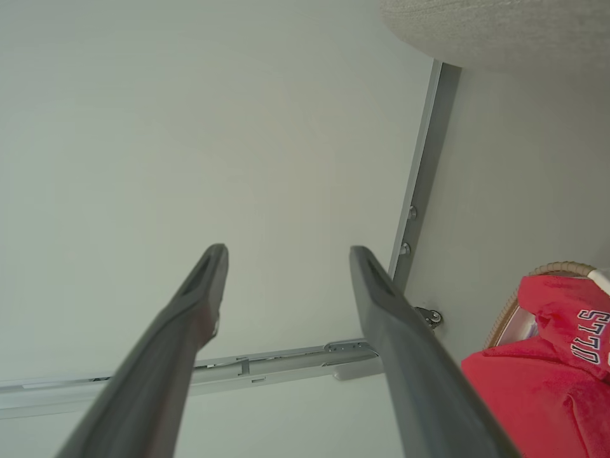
Could you estimate how far the point at (71, 83) is from the camera?
Answer: 483 mm
Could you estimate how far the point at (278, 28) is from the camera?
Answer: 523 mm
Could you estimate how far the point at (26, 58) is from the camera?
Answer: 449 mm
Could you estimate how far the point at (457, 322) is from the camera?
Answer: 725 mm
Could you estimate how far the point at (347, 430) is from the camera?
Answer: 704 mm
Could you estimate how far the point at (223, 267) is from the camera?
Answer: 101 mm
Determine whether the point at (560, 313) is located at a distance greater than 680 mm from the camera. Reply YES or NO.
Answer: NO
